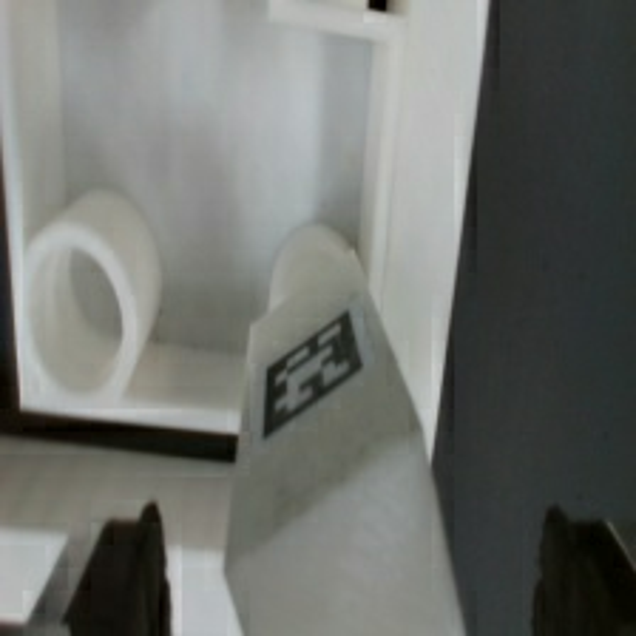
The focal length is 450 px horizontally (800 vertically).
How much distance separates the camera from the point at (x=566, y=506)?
18.7 cm or so.

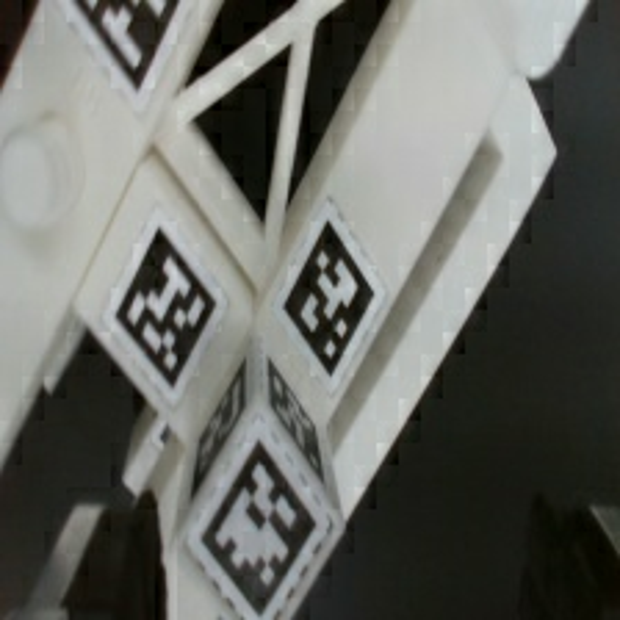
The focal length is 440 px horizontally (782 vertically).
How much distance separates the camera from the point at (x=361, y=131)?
12.1 cm or so.

